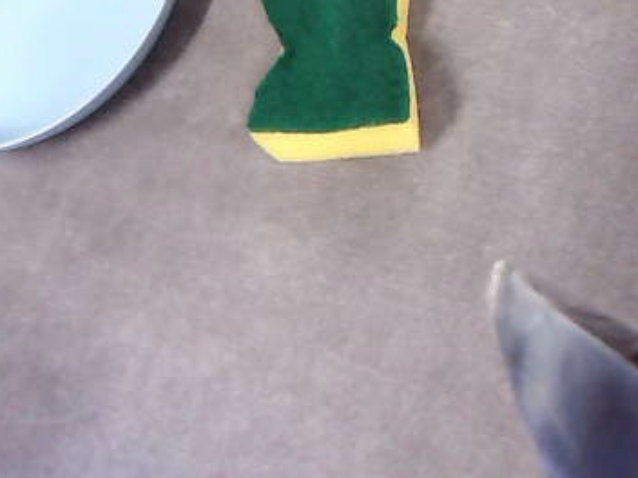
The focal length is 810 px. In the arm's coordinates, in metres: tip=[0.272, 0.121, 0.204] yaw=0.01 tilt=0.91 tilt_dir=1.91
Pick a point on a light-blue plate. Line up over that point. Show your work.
Light-blue plate: pixel (2, 40)
Going straight down, the gripper lands at: (426, 429)
Gap right in the image ≈ -0.204 m
Gap up in the image ≈ 0.205 m
Image right, in the arm's axes = (cos(yaw), sin(yaw)) = (cos(0.01), sin(0.01)) = (1.000, 0.010)
Image up, in the arm's axes = (-sin(yaw), cos(yaw)) = (-0.010, 1.000)
Move = gap right · image right + gap up · image up = -0.204 · (1.000, 0.010) + 0.205 · (-0.010, 1.000) = (-0.206, 0.203) m
Goal = tip + move = (0.272, 0.121) + (-0.206, 0.203) = (0.066, 0.324) m
Distance to move = √((-0.206)² + 0.203²) = 0.289 m
Lined up to begin with (within 0.02 m)? 0.289 ≥ 0.02, so no
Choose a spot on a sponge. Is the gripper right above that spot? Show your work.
Sponge: pixel (338, 95)
Going straight down, the gripper lands at: (426, 429)
Gap right in the image ≈ -0.014 m
Gap up in the image ≈ 0.117 m
Image right, in the arm's axes = (cos(yaw), sin(yaw)) = (cos(0.01), sin(0.01)) = (1.000, 0.010)
Image up, in the arm's axes = (-sin(yaw), cos(yaw)) = (-0.010, 1.000)
Move = gap right · image right + gap up · image up = -0.014 · (1.000, 0.010) + 0.117 · (-0.010, 1.000) = (-0.015, 0.117) m
Goal = tip + move = (0.272, 0.121) + (-0.015, 0.117) = (0.257, 0.238) m
Distance to move = √((-0.015)² + 0.117²) = 0.118 m
Lined up (within 0.02 m)? 0.118 ≥ 0.02, so no
